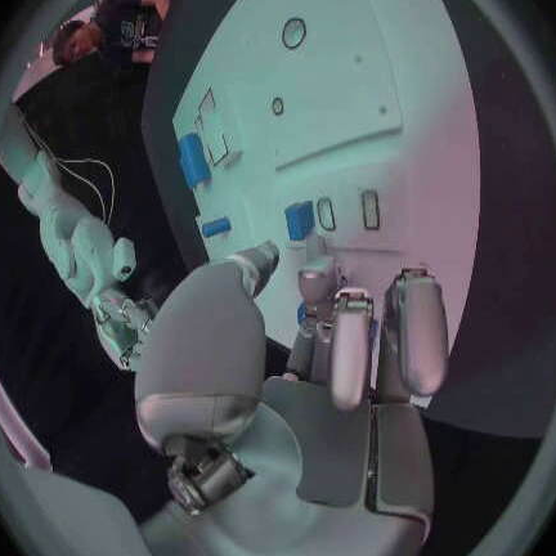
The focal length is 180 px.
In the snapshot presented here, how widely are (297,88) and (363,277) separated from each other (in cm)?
13.4

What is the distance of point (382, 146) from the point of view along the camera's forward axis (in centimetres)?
9.1

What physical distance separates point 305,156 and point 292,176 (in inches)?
0.77

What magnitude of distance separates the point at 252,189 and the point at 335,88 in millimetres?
108

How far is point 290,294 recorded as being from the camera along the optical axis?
0.684 feet

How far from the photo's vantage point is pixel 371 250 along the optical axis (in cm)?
12.8

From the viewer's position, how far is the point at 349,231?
12.9 cm

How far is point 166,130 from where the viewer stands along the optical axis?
0.745ft

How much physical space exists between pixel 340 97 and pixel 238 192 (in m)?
0.128

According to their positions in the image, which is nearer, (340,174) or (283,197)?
(340,174)

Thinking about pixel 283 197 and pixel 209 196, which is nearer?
pixel 283 197

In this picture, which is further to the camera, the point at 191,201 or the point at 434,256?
the point at 191,201

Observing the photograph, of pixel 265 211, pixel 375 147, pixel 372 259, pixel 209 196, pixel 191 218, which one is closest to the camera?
pixel 375 147

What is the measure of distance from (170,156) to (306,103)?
262 millimetres

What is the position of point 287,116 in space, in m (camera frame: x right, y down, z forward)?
(0.008, -0.102, 0.117)

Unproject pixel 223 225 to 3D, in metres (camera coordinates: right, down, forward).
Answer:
(-0.067, -0.051, 0.208)

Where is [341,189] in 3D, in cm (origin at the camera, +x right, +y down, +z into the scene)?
(4.7, -5.2, 12.0)

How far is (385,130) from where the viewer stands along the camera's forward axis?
0.276 feet

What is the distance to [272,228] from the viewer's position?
0.176 metres

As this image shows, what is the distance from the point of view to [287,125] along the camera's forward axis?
12.1 cm

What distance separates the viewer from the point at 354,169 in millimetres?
108

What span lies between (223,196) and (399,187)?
18.6cm

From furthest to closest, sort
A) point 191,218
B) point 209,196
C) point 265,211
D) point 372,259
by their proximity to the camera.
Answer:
point 191,218 > point 209,196 > point 265,211 > point 372,259
